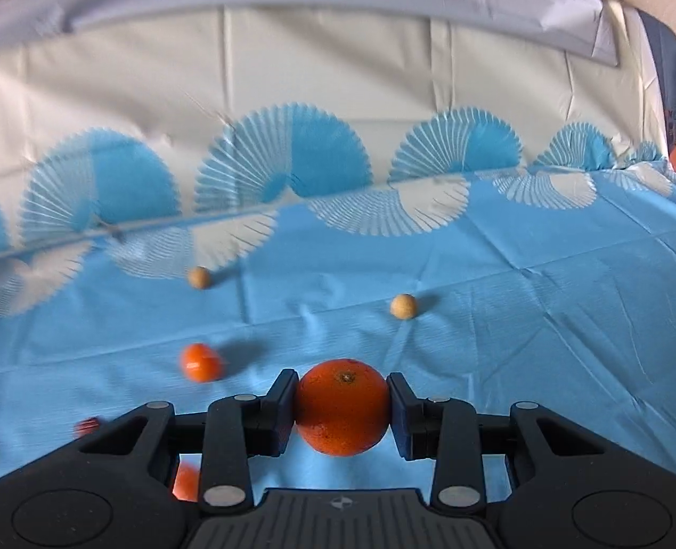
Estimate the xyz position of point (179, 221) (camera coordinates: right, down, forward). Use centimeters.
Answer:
(-23.5, -8.0, 55.9)

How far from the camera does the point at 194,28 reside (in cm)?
45.9

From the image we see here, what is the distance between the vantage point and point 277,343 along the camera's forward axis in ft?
1.25

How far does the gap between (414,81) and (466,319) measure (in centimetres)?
39.3

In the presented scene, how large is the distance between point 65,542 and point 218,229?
0.53 m

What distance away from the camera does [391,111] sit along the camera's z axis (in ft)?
1.90

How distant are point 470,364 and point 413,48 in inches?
19.14

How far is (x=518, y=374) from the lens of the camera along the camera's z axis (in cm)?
33.0

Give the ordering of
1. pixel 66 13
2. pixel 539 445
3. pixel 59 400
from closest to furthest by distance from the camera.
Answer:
1. pixel 539 445
2. pixel 59 400
3. pixel 66 13

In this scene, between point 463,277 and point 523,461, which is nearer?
point 523,461

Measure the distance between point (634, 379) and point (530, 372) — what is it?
0.383 feet

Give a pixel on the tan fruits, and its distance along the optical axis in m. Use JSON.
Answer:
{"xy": [199, 277], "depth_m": 0.443}

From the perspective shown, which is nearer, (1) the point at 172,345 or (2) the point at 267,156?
(1) the point at 172,345

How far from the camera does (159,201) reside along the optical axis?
21.42 inches

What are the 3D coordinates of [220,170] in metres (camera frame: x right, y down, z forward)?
(-0.170, -0.152, 0.551)

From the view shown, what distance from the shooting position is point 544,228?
0.53 metres

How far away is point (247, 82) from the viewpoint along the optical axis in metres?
0.51

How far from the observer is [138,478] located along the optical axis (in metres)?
0.06
